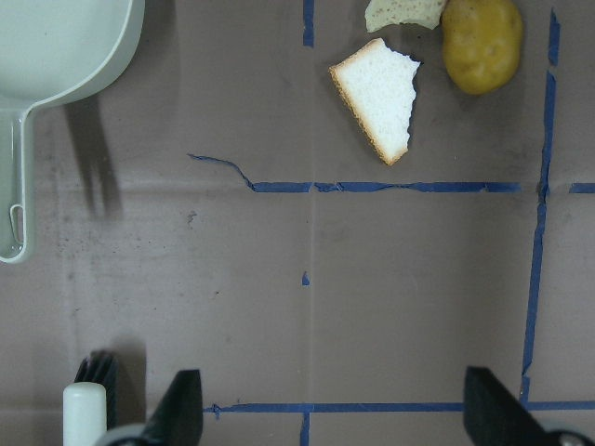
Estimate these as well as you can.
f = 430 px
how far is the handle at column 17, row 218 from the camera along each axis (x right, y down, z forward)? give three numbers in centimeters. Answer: (-24.4, -0.4, 37.2)
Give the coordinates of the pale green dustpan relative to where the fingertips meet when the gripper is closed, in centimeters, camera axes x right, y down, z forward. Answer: (-23.4, -22.4, 24.9)
